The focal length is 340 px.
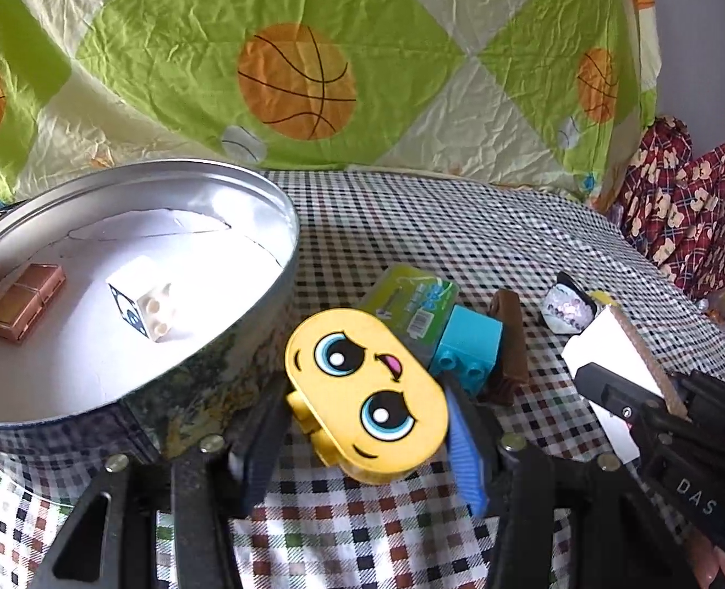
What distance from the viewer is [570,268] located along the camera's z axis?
339 mm

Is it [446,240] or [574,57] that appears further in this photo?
[574,57]

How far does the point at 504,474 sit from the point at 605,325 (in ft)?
0.37

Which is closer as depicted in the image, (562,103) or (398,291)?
(398,291)

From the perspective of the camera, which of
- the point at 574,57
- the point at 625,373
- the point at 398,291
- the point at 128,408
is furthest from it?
the point at 574,57

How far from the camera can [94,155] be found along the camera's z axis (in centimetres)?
32.8

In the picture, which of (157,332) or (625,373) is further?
(157,332)

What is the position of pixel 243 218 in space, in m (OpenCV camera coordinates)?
(-0.098, -0.063, 0.259)

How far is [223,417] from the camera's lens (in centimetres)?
12.1

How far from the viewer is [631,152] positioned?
578 mm

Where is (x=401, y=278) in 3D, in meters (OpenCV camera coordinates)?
(0.026, -0.011, 0.222)

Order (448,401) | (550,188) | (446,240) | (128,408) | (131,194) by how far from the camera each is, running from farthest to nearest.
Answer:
(550,188), (446,240), (131,194), (448,401), (128,408)

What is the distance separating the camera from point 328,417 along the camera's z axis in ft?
0.32

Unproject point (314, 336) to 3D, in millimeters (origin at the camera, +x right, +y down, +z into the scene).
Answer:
(-17, 15, 115)

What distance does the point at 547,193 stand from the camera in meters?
0.54

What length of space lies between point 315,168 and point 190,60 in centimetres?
24.0

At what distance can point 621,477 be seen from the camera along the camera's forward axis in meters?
0.06

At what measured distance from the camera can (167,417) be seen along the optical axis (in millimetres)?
92

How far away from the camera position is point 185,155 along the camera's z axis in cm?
39.2

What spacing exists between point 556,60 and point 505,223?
0.34 m

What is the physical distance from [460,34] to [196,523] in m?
0.54

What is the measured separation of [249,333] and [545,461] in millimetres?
104

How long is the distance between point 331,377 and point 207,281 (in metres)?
0.16
